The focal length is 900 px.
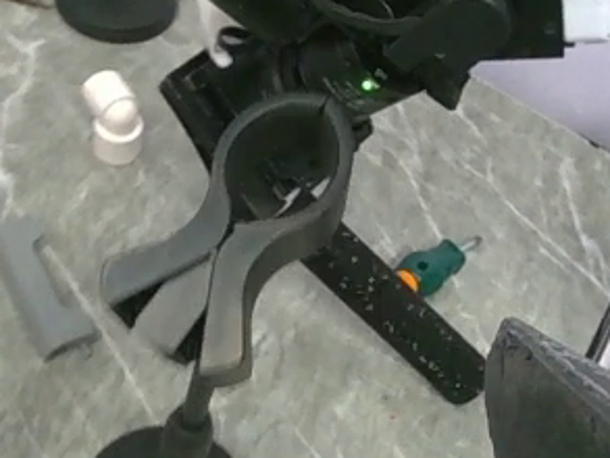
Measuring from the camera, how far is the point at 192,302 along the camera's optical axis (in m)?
0.278

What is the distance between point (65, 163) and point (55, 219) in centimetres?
5.4

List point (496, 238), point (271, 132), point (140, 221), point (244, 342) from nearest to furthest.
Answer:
point (244, 342) < point (271, 132) < point (140, 221) < point (496, 238)

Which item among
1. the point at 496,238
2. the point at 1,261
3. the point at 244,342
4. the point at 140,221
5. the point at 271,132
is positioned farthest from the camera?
the point at 496,238

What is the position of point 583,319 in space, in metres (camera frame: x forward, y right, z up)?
(0.712, 0.216, -0.070)

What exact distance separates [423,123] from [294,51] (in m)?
0.373

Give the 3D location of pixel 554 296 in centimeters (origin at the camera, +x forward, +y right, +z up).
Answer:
(71.8, 19.5, -5.3)

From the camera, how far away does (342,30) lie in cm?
40.4

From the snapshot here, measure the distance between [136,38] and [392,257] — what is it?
0.292 meters

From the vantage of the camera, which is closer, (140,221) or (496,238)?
(140,221)

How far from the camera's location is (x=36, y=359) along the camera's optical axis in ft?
1.929

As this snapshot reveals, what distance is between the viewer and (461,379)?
626 mm

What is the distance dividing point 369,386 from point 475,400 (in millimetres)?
78

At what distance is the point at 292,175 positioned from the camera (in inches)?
12.03

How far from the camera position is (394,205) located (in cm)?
73.6

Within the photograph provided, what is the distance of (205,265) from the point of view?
0.921ft

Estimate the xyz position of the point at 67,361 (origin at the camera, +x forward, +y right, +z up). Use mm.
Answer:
(593, -159, -88)

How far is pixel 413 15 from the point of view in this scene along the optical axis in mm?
385

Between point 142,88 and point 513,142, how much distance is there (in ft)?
1.076

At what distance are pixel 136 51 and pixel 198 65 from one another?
293mm

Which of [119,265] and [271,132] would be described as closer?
[119,265]

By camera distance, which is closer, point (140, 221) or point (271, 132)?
point (271, 132)

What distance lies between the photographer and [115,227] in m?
0.661
